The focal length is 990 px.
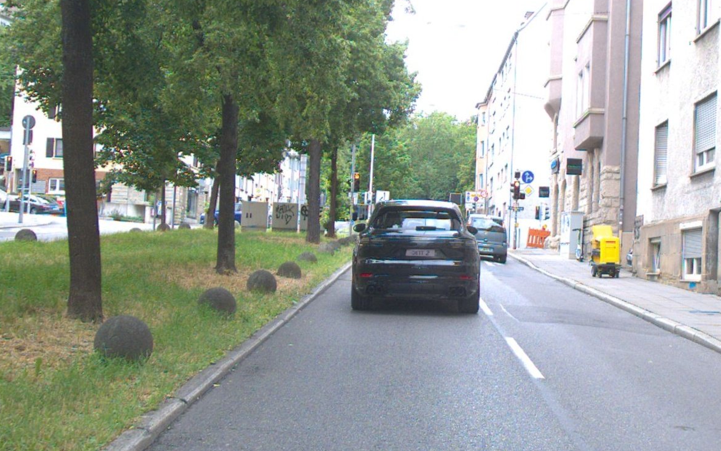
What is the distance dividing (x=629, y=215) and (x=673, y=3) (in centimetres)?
972

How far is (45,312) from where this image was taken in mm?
10801

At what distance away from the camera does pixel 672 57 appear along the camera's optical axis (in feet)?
85.5

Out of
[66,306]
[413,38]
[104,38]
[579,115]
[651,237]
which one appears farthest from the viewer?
[413,38]

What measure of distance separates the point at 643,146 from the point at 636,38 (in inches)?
276

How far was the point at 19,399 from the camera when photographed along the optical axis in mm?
6707

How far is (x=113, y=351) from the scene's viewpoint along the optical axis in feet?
27.7

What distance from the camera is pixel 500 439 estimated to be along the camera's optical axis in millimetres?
6792

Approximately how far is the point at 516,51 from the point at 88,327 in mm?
61097

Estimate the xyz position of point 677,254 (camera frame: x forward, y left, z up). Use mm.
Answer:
(24357, -7943, -693)

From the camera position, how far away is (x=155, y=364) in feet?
27.5

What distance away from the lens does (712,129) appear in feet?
73.5

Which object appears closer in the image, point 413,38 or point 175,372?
point 175,372

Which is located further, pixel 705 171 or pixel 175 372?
pixel 705 171

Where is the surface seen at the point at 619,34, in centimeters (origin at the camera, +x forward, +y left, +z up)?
(3447, -917, 644)

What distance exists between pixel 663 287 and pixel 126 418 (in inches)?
746

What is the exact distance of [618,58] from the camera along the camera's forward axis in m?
34.5

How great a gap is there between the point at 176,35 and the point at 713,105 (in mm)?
12149

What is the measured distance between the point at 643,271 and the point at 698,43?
7114mm

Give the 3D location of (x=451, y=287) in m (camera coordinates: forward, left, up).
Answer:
(14.30, -1.31, -0.86)

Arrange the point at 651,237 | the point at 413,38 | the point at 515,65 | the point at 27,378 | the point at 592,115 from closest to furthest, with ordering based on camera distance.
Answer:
the point at 27,378, the point at 651,237, the point at 592,115, the point at 413,38, the point at 515,65

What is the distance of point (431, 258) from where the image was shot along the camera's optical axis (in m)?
14.3

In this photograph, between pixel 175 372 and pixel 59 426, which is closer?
pixel 59 426
